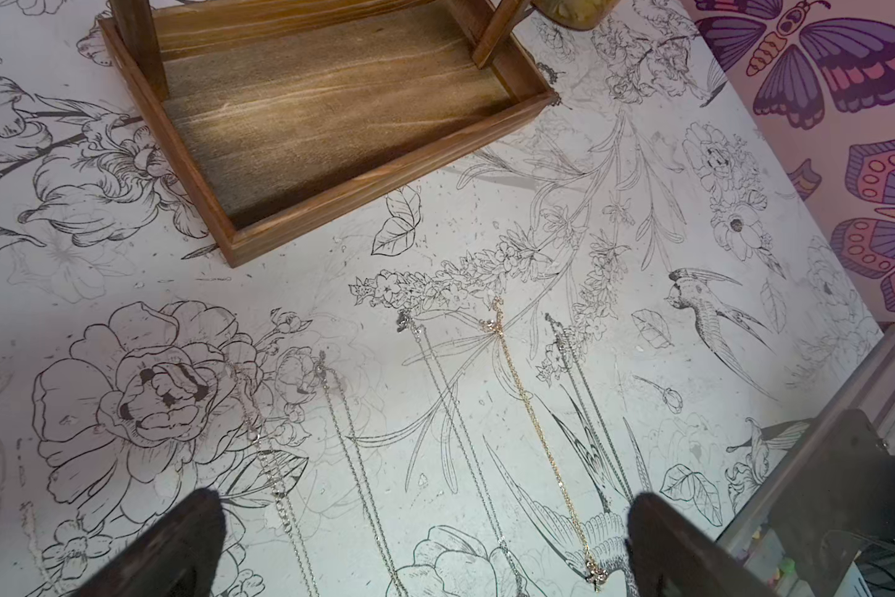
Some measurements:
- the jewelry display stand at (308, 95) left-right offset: left by 90 millimetres
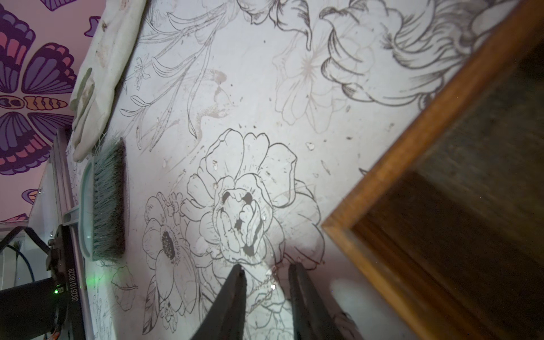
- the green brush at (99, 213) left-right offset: left by 199 millimetres
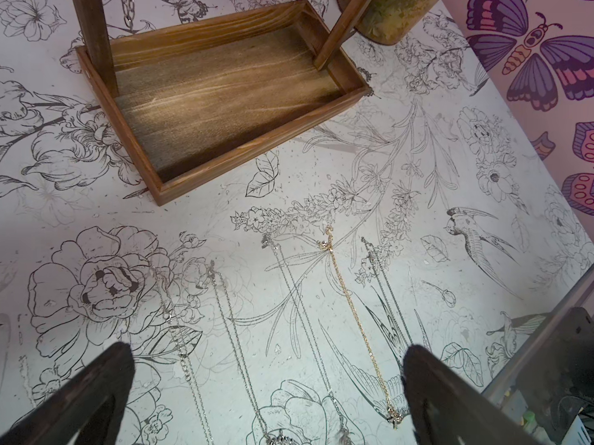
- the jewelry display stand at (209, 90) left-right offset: left by 70 millimetres
